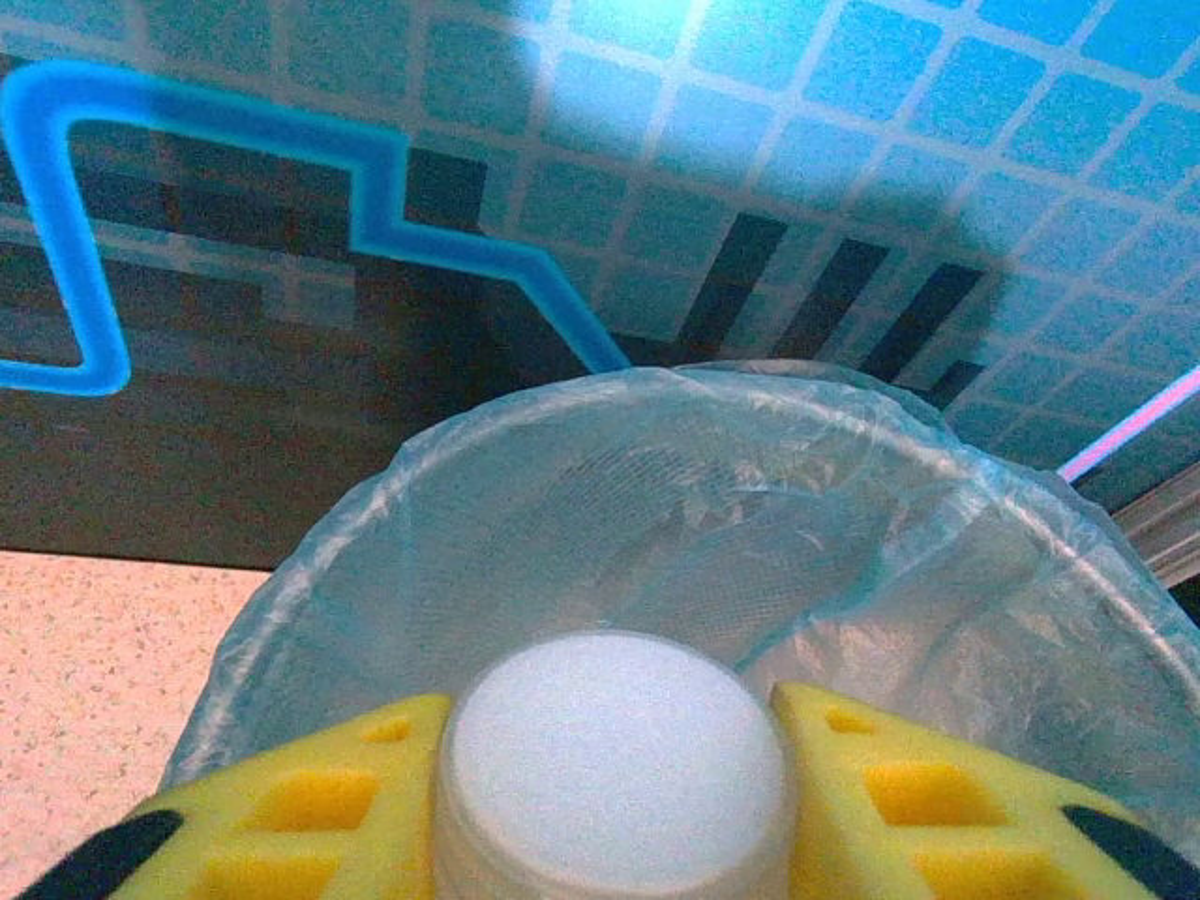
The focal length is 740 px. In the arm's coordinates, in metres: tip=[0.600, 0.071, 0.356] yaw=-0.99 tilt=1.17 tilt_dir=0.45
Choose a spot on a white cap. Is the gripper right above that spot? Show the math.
White cap: at (615, 771)
Spot straight below the gripper: (613, 730)
Gap right in the picture ≈ -0.005 m
Gap up in the picture ≈ -0.010 m
Picture right, in the arm's axes = (cos(yaw), sin(yaw)) = (cos(-0.99), sin(-0.99)) = (0.549, -0.836)
Picture up, in the arm's axes = (-sin(yaw), cos(yaw)) = (0.836, 0.549)
Move = gap right × picture right + gap up × picture up = -0.005 × (0.549, -0.836) + (-0.010) × (0.836, 0.549) = (-0.011, -0.001) m
New position = tip + move = (0.600, 0.071) + (-0.011, -0.001) = (0.589, 0.070) m
Distance to move = √((-0.011)² + (-0.001)²) = 0.011 m
Lined up (within 0.02 m)? 0.011 < 0.02, so yes
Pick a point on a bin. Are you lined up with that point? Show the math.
Bin: at (563, 507)
Spot straight below the gripper: (613, 730)
Gap right in the picture ≈ 0.012 m, ignoring height (the point only appears left of the landing spot because of the viewpoint)
Gap up in the picture ≈ 0.101 m
Picture right, in the arm's axes = (cos(yaw), sin(yaw)) = (cos(-0.99), sin(-0.99)) = (0.549, -0.836)
Picture up, in the arm's axes = (-sin(yaw), cos(yaw)) = (0.836, 0.549)
Move = gap right × picture right + gap up × picture up = 0.012 × (0.549, -0.836) + 0.101 × (0.836, 0.549) = (0.091, 0.045) m
New position = tip + move = (0.600, 0.071) + (0.091, 0.045) = (0.691, 0.116) m
Distance to move = √(0.091² + 0.045²) = 0.102 m
Lined up (within 0.02 m)? 0.102 ≥ 0.02, so no
